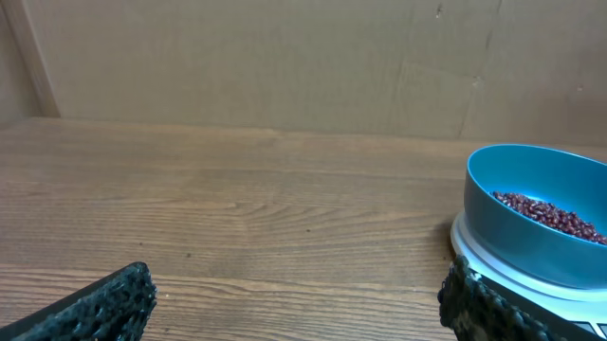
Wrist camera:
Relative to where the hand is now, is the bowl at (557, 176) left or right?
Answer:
Right!
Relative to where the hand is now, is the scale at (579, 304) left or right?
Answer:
Right!
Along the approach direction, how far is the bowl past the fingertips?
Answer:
Close to 0.235m.
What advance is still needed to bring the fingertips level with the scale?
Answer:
The scale is 0.112m ahead.
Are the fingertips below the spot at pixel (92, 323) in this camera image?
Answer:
No.
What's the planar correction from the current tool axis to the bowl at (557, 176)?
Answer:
Go 0.285m to the right and 0.084m down.
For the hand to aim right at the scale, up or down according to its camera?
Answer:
The answer is down.
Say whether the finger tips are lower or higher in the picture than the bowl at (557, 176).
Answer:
The finger tips are lower in the picture.
